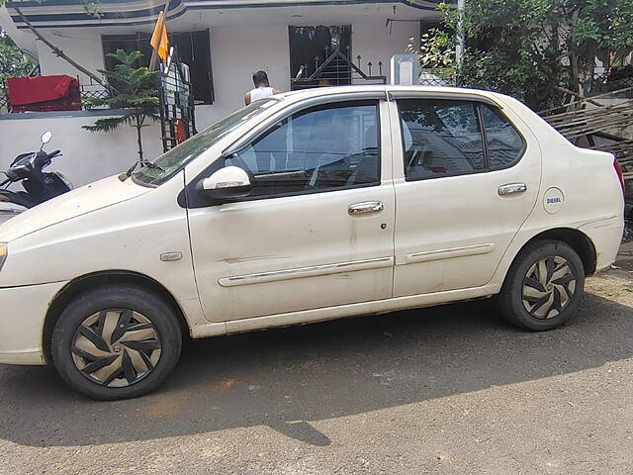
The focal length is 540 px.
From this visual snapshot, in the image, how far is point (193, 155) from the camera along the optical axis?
3.33 m

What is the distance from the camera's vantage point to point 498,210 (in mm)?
3682

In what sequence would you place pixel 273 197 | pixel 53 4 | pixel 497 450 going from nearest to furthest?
1. pixel 497 450
2. pixel 273 197
3. pixel 53 4

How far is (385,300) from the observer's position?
3557 mm

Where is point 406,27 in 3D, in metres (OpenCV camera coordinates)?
(1.72, -4.00, 10.31)

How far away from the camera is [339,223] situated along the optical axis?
3.32 m

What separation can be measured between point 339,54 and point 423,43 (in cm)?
176

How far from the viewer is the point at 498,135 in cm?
381

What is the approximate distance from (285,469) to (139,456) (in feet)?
2.40

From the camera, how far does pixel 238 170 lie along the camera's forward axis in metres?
3.06

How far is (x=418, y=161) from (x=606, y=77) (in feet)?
18.1

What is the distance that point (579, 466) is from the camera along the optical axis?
2.56 meters

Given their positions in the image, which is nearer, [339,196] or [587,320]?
[339,196]

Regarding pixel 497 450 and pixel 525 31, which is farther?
pixel 525 31

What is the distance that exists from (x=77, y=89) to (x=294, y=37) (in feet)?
13.4

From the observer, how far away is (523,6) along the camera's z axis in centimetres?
628

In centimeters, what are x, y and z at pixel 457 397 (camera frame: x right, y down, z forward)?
(83, 94, 318)

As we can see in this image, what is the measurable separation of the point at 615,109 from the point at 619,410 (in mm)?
4876

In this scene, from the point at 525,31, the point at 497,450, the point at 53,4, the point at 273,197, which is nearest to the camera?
the point at 497,450

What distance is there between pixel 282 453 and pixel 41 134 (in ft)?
25.9

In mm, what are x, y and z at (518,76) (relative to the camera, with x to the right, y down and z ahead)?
(2501, -1988, 6699)

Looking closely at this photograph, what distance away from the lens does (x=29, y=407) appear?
10.3 feet

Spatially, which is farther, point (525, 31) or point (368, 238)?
point (525, 31)
